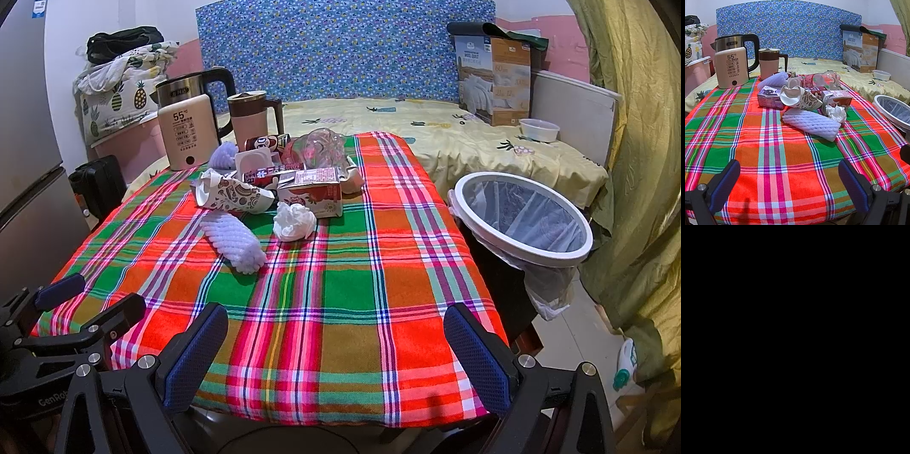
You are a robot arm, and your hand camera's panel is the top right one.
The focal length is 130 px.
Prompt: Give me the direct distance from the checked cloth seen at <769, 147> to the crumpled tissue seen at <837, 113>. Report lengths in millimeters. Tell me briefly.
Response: ~154 millimeters

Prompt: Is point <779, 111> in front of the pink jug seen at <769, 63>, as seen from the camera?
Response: Yes

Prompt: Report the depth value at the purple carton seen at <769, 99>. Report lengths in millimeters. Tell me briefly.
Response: Approximately 305 millimeters.

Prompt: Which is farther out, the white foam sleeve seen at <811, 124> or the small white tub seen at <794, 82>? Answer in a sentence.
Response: That's the small white tub.

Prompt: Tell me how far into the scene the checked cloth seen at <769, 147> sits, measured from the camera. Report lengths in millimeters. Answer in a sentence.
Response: Its depth is about 203 millimeters.

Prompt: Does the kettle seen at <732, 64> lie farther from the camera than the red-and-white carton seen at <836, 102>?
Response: Yes

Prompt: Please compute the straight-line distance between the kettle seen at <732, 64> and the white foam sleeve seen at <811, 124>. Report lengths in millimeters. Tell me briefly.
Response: Straight line: 386 millimeters.

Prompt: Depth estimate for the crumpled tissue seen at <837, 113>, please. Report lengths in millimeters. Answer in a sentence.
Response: It's roughly 263 millimeters from the lens.

